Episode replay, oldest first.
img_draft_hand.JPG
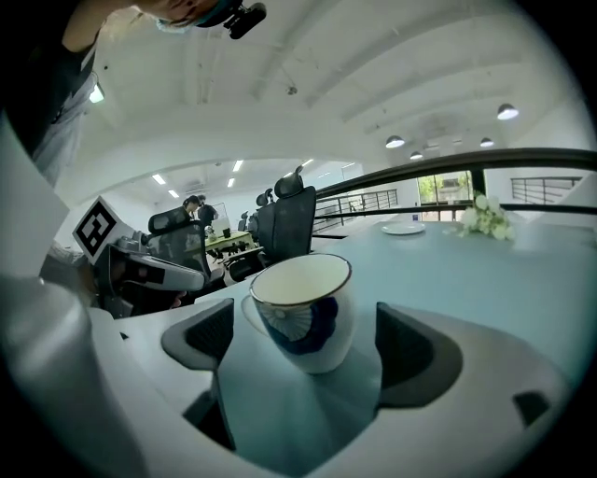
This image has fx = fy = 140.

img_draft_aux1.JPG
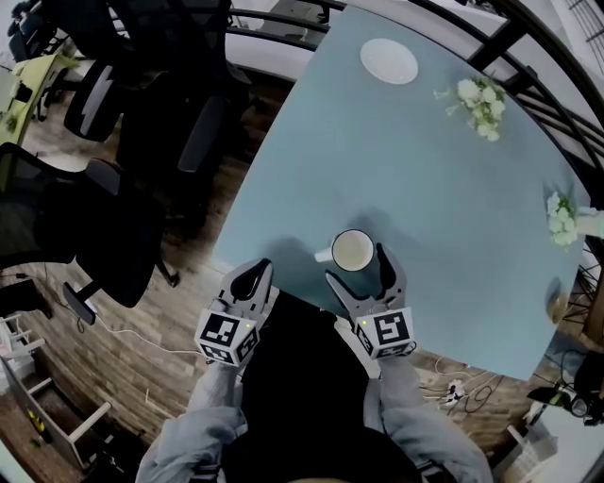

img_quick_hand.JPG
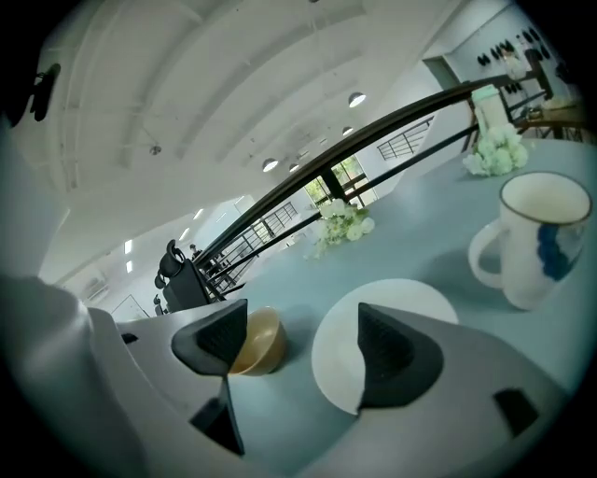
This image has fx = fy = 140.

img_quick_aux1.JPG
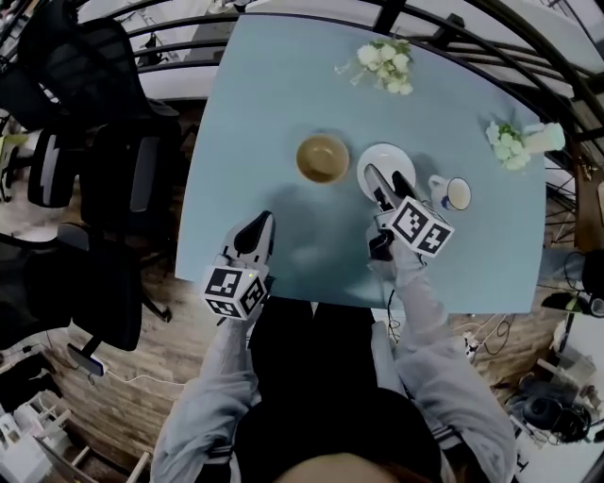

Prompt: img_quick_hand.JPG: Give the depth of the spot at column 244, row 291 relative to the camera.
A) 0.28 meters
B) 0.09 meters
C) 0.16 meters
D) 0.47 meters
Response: D)

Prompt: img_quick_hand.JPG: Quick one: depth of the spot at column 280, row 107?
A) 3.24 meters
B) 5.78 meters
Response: A)

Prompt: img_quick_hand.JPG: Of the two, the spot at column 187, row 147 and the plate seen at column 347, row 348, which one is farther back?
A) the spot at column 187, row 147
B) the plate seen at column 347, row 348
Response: A)

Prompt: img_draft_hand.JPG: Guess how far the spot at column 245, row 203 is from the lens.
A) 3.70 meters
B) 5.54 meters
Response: B)

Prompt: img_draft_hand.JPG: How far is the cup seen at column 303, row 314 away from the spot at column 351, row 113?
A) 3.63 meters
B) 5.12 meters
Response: B)

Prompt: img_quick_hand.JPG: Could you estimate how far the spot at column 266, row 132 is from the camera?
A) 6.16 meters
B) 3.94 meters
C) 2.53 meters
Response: B)

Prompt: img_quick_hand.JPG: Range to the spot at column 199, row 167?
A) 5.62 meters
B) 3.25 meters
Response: B)

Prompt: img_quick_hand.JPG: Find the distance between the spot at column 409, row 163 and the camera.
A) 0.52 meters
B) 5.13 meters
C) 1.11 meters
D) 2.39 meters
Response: A)

